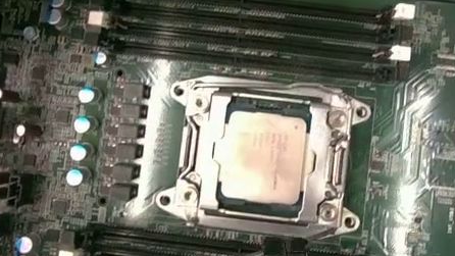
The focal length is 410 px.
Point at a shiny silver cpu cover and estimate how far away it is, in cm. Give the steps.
Pixel: (330, 156)
Edge pixels: (182, 149), (346, 164)
Span in pixels = √((346 − 182)² + (164 − 149)²) = 165 px
Actual span ≈ 8.1 cm
Depth = focal length × actual span ÷ span in pixels = 410 × 8.1 ÷ 165 = 20.1 cm
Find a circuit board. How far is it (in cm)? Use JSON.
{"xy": [424, 146], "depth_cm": 20.6}
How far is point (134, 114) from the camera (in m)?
0.20
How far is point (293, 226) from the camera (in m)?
0.20
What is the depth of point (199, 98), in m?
0.20
